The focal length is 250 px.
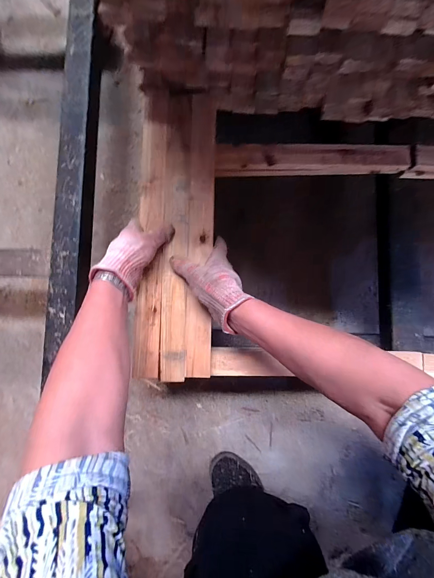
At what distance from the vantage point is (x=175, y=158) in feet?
1.428

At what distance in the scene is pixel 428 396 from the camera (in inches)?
8.66

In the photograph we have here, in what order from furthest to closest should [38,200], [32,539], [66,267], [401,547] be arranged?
[38,200] > [66,267] > [401,547] > [32,539]

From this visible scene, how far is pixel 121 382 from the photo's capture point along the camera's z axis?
0.276m

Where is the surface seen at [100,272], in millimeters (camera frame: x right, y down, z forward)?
(-155, -22, 335)

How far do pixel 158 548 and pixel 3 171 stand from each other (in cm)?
94.9

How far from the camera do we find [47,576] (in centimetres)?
14.8

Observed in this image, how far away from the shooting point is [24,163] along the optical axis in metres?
0.643

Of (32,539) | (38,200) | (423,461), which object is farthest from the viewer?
(38,200)

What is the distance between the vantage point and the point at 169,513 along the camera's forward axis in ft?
1.799

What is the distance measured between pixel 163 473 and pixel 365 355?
0.530m

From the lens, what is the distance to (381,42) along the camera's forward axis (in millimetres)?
376

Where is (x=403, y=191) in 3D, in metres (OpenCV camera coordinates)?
(0.373, -0.195, 0.505)

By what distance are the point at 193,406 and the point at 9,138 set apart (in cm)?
81.4

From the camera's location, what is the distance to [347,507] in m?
0.548

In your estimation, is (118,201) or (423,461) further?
(118,201)

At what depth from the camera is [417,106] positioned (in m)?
0.467

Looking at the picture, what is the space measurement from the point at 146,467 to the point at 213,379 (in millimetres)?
240

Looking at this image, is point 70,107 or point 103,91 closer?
point 70,107

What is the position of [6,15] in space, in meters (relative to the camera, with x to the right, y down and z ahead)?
(-0.562, -0.732, 0.674)

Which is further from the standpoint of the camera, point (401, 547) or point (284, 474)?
point (284, 474)

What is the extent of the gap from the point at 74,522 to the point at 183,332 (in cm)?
25.4

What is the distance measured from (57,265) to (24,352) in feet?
0.976
